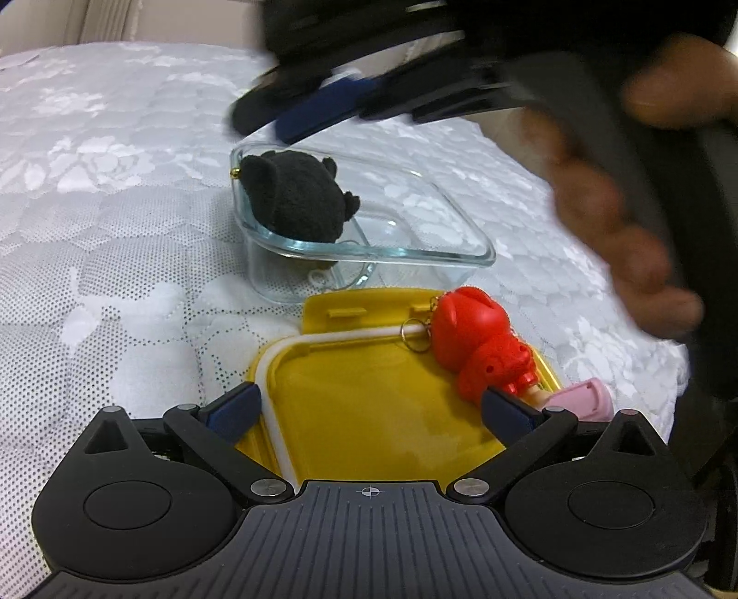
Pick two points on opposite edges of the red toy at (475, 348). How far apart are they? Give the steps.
Actual size ≈ 4.7 cm
Edges: (446, 368), (510, 326)
Size in the image = √((510 − 446)² + (368 − 326)²) = 77 px
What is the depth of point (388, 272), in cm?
26.5
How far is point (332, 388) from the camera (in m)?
0.17
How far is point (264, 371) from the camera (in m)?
0.16
